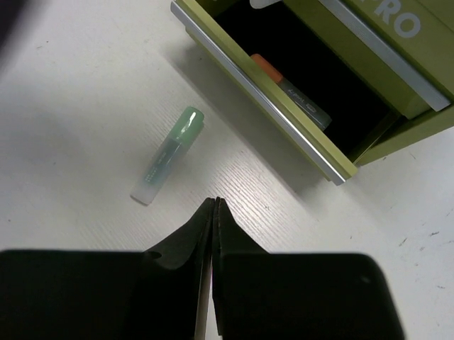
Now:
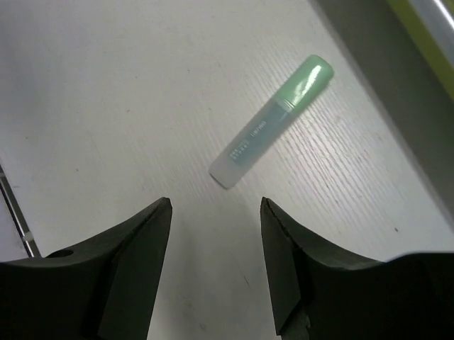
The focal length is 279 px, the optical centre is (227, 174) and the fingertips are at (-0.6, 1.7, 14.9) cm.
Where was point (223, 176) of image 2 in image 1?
[142, 196]
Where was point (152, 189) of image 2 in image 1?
[85, 220]
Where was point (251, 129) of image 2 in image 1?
[157, 159]
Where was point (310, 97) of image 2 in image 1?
[192, 132]
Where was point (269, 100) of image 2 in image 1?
[166, 138]
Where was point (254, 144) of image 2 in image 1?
[161, 169]
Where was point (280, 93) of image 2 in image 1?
[172, 132]
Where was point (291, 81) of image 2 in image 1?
[178, 124]
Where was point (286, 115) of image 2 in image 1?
[179, 146]
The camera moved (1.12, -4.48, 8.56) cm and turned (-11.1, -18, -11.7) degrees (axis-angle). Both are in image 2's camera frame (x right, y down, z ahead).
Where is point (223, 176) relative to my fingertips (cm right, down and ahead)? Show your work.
Same point in image 1: (142, 196)
Lens distortion: small
Without the rotation = (142, 196) rotated by (11.1, 18, 11.7) degrees = (234, 134)
Parallax in y = 134 - 176 = -42 px
Pixels from centre = 134 - 174 = -40 px
Depth = (focal length × move down - pixels from centre × move ahead) / parallax = (279 × (-4.48) - (-40) × 8.56) / (-42) = (-1249.92 - (-342.4)) / (-42) = -907.52 / (-42) = 21.6 cm
Right of the camera = (x - centre x) × depth / focal length = (223 - 227) × 21.6 / 279 = -0.3 cm
Down from the camera = (y - centre y) × depth / focal length = (176 - 174) × 21.6 / 279 = 0.2 cm
Offset = (right, down, depth) - fingertips = (-0.3, 0.2, 21.6) - (-0.6, 1.7, 14.9) = (0.3, -1.5, 6.7) cm
Between the fingers? no
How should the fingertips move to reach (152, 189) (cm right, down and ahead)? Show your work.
Same point in image 1: (85, 220)
Lens distortion: small
Without the rotation = (85, 220) rotated by (11.1, 18, 11.7) degrees = (183, 145)
Parallax in y = 145 - 189 = -44 px
Pixels from centre = 145 - 174 = -29 px
Depth = (focal length × move down - pixels from centre × move ahead) / parallax = (279 × (-4.48) - (-29) × 8.56) / (-44) = (-1249.92 - (-248.24)) / (-44) = -1001.68 / (-44) = 22.8 cm
Right of the camera = (x - centre x) × depth / focal length = (152 - 227) × 22.8 / 279 = -6.1 cm
Down from the camera = (y - centre y) × depth / focal length = (189 - 174) × 22.8 / 279 = 1.2 cm
Offset = (right, down, depth) - fingertips = (-6.1, 1.2, 22.8) - (-0.6, 1.7, 14.9) = (-5.5, -0.5, 7.9) cm
Between the fingers? no
